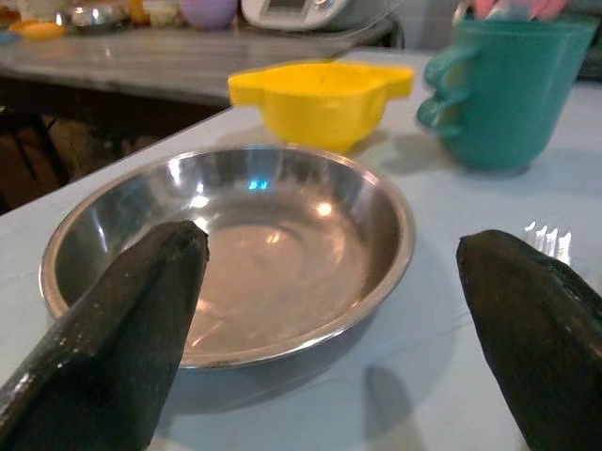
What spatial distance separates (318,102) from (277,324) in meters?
0.156

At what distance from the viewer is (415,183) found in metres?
0.258

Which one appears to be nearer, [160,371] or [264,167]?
[160,371]

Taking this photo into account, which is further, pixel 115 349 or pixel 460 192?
pixel 460 192

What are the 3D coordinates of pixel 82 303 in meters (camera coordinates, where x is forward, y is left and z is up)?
(0.062, 0.036, -0.013)

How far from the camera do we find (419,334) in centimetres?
15.4

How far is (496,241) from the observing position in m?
0.087

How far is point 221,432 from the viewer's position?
12.4 centimetres

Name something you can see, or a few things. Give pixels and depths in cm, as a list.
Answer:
- fork tines [550,240]: 20.6 cm

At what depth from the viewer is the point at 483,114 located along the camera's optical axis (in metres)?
0.241

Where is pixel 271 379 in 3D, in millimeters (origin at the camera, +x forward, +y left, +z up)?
(139, 11, -57)

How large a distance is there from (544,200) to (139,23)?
1.037 metres

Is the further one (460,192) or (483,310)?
(460,192)

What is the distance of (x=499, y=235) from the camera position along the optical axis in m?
0.090

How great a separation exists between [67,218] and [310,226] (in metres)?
0.118

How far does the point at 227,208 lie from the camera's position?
0.727 ft

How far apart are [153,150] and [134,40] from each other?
62.9 cm

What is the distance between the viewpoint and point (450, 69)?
235 mm
